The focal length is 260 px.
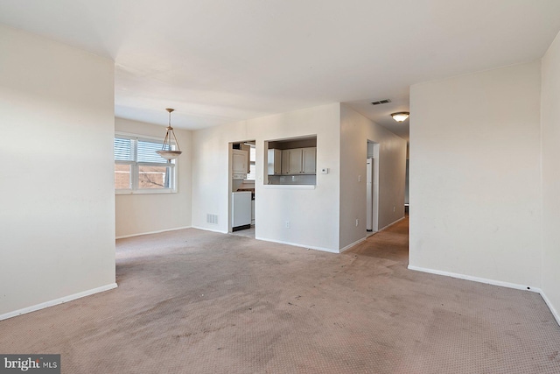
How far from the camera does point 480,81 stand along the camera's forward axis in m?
3.11

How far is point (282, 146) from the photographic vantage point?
24.8ft

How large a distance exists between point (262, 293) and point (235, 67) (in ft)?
8.34

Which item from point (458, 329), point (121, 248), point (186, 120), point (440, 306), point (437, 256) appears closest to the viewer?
point (458, 329)

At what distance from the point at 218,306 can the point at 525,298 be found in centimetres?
308

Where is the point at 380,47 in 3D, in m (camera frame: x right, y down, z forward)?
(0.98, -1.36, 2.57)

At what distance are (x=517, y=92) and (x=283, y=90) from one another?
2.75 m

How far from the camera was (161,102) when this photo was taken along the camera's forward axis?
174 inches

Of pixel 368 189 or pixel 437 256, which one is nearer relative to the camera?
pixel 437 256

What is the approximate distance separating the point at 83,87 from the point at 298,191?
11.1 feet

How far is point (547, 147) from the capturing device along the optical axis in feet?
8.57

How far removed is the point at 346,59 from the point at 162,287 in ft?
10.5

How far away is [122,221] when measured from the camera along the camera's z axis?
5.58 meters

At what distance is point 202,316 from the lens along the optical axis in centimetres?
230

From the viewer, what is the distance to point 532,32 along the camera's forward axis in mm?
2318

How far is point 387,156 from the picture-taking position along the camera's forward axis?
22.0 ft

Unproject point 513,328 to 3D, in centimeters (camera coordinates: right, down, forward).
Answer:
(187, 114, 211)

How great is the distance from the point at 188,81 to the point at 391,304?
3.53 meters

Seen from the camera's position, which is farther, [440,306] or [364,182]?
[364,182]

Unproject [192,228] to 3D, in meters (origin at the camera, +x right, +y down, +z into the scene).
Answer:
(-2.25, 1.05, 6.74)

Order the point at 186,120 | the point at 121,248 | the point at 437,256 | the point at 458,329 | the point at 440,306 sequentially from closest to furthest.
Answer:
the point at 458,329 < the point at 440,306 < the point at 437,256 < the point at 121,248 < the point at 186,120

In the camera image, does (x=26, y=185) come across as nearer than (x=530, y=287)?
Yes

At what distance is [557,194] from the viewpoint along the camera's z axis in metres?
2.33
